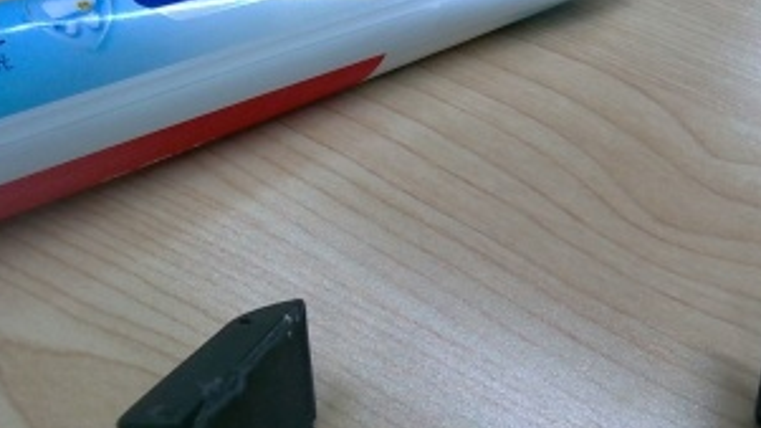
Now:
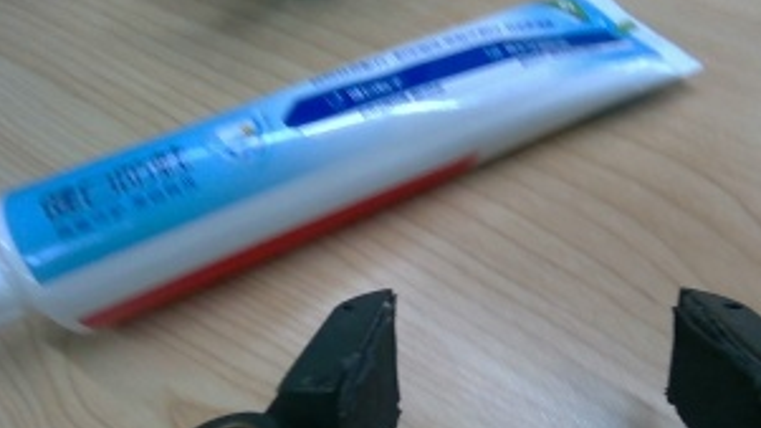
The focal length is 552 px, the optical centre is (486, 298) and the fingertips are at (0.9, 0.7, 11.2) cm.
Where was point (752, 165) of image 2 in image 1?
[688, 79]
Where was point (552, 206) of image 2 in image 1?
[469, 120]
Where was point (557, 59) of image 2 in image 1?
out of view
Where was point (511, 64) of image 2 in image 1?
out of view
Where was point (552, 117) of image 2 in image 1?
[471, 16]
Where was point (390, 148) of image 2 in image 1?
[273, 38]
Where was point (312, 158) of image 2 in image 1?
[171, 42]
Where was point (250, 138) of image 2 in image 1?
[88, 14]
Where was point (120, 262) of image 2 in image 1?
out of view
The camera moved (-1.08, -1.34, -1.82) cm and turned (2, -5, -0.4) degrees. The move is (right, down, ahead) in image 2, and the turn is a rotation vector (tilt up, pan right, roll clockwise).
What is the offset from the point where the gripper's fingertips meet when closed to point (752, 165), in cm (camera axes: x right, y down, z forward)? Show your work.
Match in image 1: (688, 79)
Lens distortion: small
Corrected for the turn = (688, 79) rotated by (-2, 5, 0.4) degrees = (743, 95)
Disparity in y = 95 − 165 = -70 px
Pixels from centre = 95 − 298 = -203 px
Depth = (focal length × move down − pixels from centre × move ahead) / disparity = (552 × (-1.34) − (-203) × (-1.82)) / (-70) = (-739.68 − 369.46) / (-70) = -1109.14 / (-70) = 15.8 cm
Right of the camera = (x − centre x) × depth / focal length = (752 − 486) × 15.8 / 552 = 7.6 cm
Down from the camera = (y − centre y) × depth / focal length = (165 − 298) × 15.8 / 552 = -3.8 cm
From the fingertips = (right, down, depth) − fingertips = (7.6, -3.8, 15.8) − (0.9, 0.7, 11.2) = (6.7, -4.5, 4.6) cm
Between the fingers? no
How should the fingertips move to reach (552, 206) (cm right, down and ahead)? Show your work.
Match in image 1: (469, 120)
Lens distortion: small
Corrected for the turn = (469, 120) rotated by (-2, 5, 0.4) degrees = (518, 141)
Disparity in y = 141 − 206 = -65 px
Pixels from centre = 141 − 298 = -157 px
Depth = (focal length × move down − pixels from centre × move ahead) / disparity = (552 × (-1.34) − (-157) × (-1.82)) / (-65) = (-739.68 − 285.74) / (-65) = -1025.42 / (-65) = 15.8 cm
Right of the camera = (x − centre x) × depth / focal length = (552 − 486) × 15.8 / 552 = 1.9 cm
Down from the camera = (y − centre y) × depth / focal length = (206 − 298) × 15.8 / 552 = -2.6 cm
From the fingertips = (right, down, depth) − fingertips = (1.9, -2.6, 15.8) − (0.9, 0.7, 11.2) = (1.0, -3.3, 4.6) cm
Between the fingers? no
